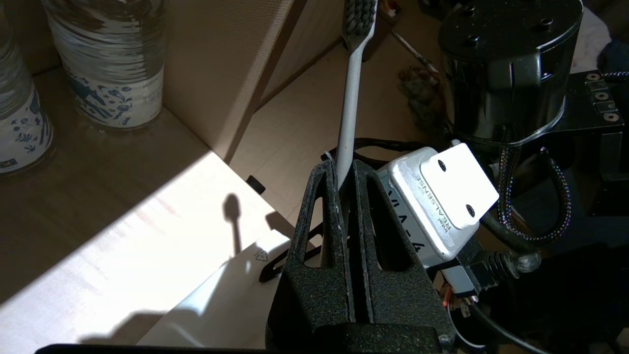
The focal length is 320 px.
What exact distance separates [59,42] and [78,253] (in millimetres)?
150

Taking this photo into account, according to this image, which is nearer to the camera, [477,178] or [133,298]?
[477,178]

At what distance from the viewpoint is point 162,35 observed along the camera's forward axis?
23.6 cm

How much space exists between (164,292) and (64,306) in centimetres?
6.4

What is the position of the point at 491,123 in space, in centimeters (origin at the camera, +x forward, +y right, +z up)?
(15.5, 8.6, 2.7)

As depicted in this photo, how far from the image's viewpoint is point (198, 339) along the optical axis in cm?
24.6

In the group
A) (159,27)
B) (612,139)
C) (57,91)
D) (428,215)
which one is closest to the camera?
(428,215)

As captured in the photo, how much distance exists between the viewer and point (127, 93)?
24.4 centimetres

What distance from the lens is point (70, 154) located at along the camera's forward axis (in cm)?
26.6

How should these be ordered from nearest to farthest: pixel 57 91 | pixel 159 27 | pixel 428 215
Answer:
pixel 428 215, pixel 159 27, pixel 57 91

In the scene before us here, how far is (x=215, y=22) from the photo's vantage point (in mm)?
225

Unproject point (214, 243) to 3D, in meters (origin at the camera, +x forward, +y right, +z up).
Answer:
(0.288, -0.092, -0.058)

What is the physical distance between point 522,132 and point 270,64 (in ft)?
0.547

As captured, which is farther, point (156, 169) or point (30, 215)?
point (156, 169)

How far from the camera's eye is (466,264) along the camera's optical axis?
118mm

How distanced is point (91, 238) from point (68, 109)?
12.2 centimetres

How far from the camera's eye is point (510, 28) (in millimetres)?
140

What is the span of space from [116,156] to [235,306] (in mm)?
170

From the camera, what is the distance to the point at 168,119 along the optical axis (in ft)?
1.054

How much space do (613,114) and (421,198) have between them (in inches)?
4.54

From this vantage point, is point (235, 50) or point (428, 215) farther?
point (235, 50)

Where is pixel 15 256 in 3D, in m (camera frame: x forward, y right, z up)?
(0.221, -0.211, -0.054)

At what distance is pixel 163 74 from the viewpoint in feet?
0.891
